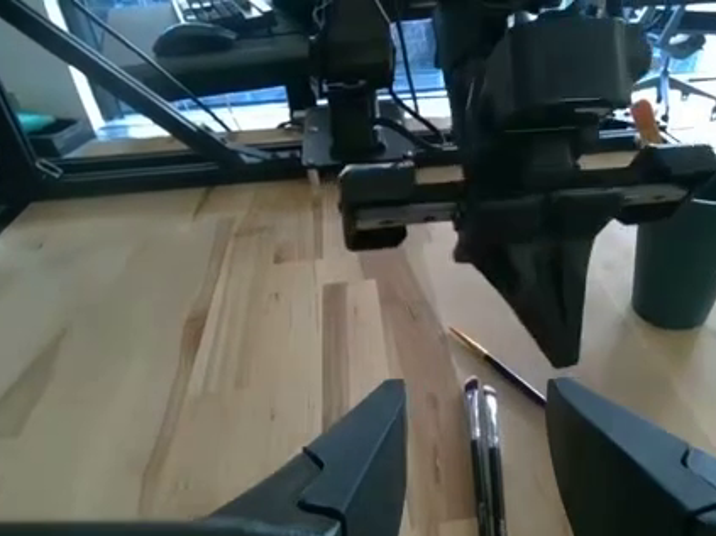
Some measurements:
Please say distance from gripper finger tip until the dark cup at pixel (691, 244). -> 29 cm
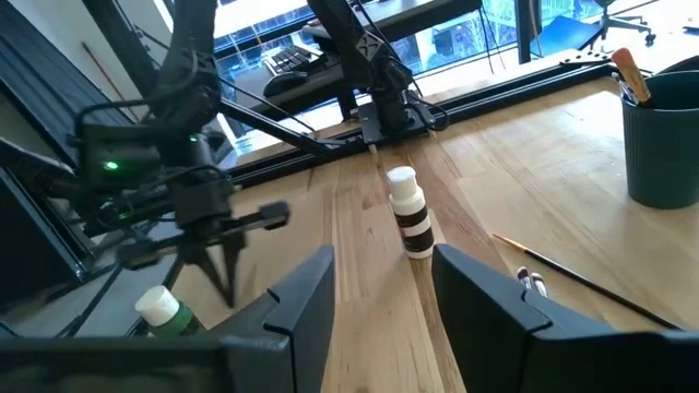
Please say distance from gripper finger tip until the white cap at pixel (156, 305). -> 26 cm
